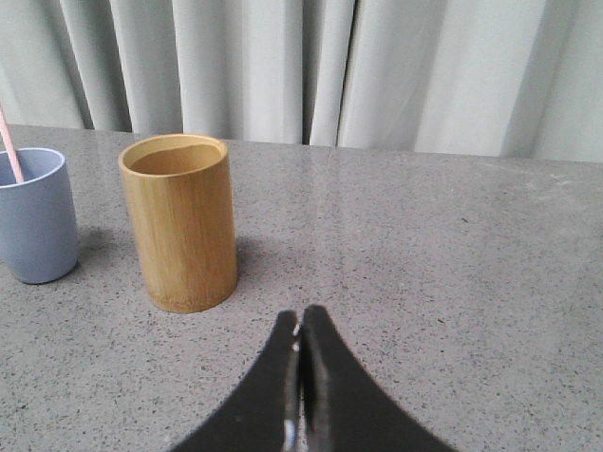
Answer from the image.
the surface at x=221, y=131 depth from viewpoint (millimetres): 741
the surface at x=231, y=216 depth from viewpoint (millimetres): 374
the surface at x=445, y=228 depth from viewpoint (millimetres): 511
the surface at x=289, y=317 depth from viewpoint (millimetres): 111
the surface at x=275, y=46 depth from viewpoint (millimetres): 639
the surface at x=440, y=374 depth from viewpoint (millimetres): 342
